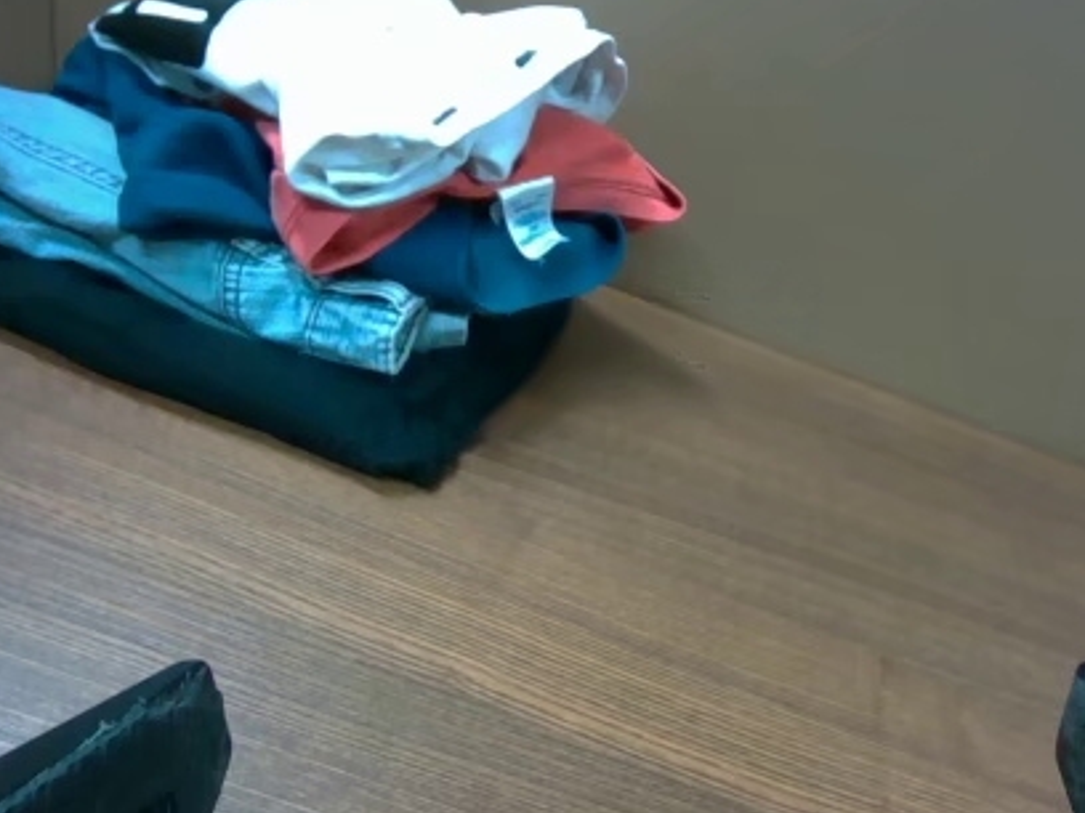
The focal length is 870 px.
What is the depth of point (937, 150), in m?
0.55
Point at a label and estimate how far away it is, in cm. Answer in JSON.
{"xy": [527, 200], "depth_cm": 41.3}
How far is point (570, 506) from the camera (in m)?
0.40
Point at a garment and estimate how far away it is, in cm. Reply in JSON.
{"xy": [392, 426], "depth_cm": 37.4}
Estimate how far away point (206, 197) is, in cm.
36.9
